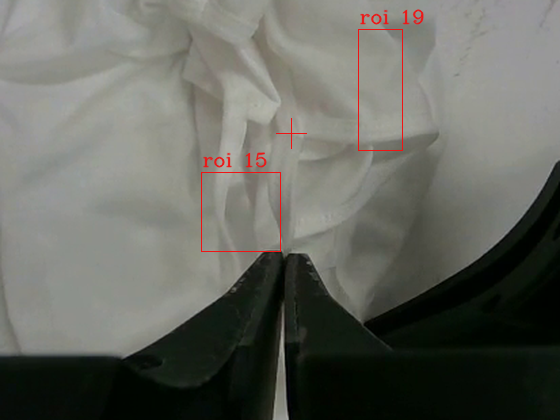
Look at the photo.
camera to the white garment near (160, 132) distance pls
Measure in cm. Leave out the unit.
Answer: 20.5
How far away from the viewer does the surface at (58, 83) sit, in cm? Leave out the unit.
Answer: 19.2
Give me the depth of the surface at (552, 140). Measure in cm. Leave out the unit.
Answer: 29.1
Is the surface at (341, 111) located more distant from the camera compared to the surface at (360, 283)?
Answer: No
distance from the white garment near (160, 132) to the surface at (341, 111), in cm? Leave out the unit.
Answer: 7.0
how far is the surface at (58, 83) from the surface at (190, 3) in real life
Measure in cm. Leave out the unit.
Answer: 5.6
